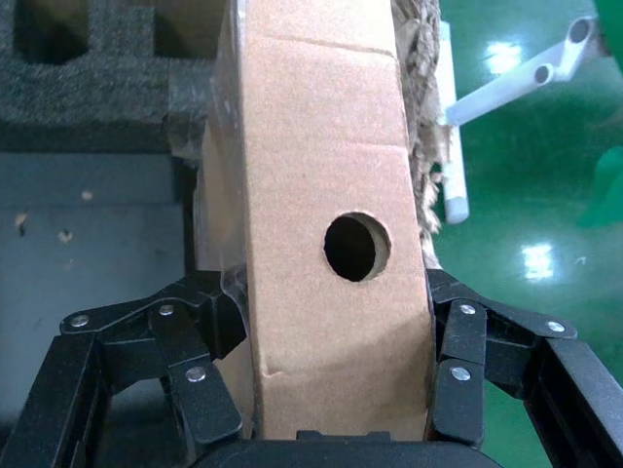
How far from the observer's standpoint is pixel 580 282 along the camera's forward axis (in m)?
1.34

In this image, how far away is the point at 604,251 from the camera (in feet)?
4.53

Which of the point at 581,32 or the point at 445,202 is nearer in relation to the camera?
the point at 581,32

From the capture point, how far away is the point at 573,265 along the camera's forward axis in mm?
1335

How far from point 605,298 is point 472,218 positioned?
0.57m

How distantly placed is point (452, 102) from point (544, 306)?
67.2cm

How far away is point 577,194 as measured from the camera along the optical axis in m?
1.35

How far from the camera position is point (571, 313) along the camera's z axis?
1329 mm

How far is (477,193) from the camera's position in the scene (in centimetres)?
122.7

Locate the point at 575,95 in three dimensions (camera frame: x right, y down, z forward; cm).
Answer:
(83.3, -43.8, 135.8)

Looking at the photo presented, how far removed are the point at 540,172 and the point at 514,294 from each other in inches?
15.04

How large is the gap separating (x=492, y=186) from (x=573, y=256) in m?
0.37

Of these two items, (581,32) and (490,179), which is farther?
(490,179)

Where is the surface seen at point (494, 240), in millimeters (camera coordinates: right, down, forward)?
(527, 18, 1241)

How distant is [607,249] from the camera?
54.52 inches

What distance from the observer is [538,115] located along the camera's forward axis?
4.291 ft
